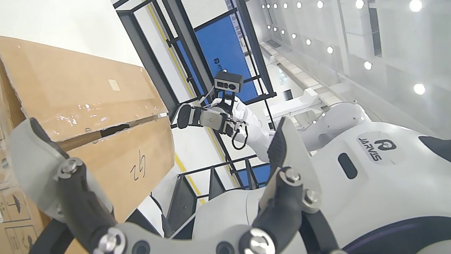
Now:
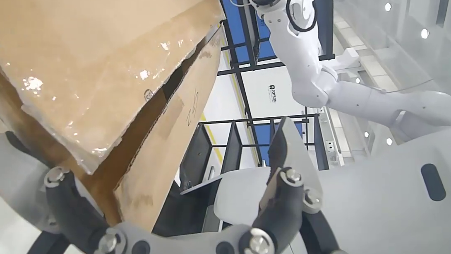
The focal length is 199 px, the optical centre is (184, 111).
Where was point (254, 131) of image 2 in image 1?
[238, 176]
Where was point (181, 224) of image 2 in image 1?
out of view
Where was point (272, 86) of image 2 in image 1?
hidden
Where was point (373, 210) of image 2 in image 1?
hidden
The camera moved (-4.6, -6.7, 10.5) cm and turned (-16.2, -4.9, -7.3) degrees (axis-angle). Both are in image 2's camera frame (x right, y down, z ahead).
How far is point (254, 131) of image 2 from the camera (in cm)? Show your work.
Same point in image 1: (238, 176)
Lens distortion: small
With the camera's turn undone = (238, 176) rotated by (16.2, 4.9, 7.3) degrees = (248, 126)
Disparity in x = 248 - 254 = -6 px, too small to triangulate
Depth by eye: about 348.7 cm
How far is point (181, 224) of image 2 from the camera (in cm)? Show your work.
Same point in image 1: out of view, so can't triangulate
Depth by eye: about 80.0 cm
